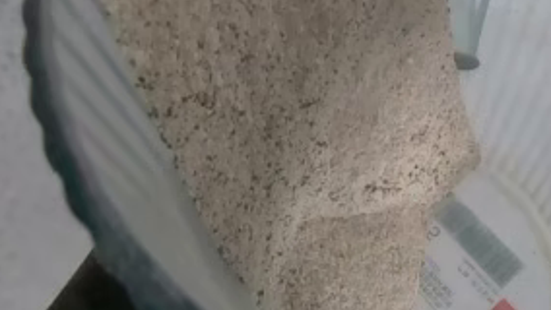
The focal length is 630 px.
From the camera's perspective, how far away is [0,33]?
26.3cm

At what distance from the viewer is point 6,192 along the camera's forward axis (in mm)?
337

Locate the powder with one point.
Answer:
[290, 70]

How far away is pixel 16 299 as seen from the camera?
0.425m

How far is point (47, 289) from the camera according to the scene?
18.25 inches

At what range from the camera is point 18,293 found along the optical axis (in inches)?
16.70
